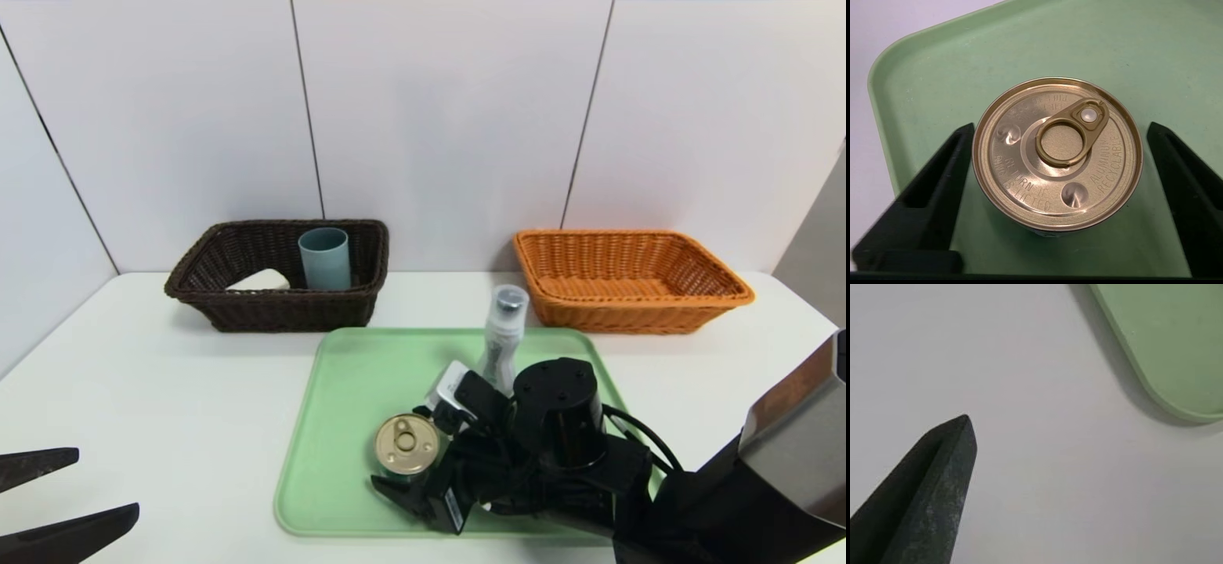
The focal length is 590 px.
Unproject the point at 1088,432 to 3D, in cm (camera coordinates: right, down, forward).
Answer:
(2.6, 0.4, 28.5)

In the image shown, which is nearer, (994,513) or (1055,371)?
(994,513)

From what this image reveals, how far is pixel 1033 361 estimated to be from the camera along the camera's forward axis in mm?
297

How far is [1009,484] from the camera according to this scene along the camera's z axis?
27.3cm

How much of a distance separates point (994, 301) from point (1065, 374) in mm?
52

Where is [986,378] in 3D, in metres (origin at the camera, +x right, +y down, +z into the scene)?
(-0.022, -0.022, 0.292)

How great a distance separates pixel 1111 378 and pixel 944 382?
8.0 cm

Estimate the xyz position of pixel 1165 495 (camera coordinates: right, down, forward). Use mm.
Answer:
(63, 35, 276)

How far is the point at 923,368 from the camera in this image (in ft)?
0.96

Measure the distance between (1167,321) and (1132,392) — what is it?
0.05m

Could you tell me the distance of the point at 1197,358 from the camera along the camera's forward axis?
0.30m

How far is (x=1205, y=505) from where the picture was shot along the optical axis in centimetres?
27.5

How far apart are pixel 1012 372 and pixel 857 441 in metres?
0.08

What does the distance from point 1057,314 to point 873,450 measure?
112mm

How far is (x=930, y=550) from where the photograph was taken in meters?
0.10

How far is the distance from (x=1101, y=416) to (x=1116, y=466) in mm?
26

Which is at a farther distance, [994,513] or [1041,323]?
[1041,323]

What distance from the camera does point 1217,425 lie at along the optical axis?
0.958 feet

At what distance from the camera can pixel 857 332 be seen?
0.970 feet

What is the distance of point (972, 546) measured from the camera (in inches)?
10.29
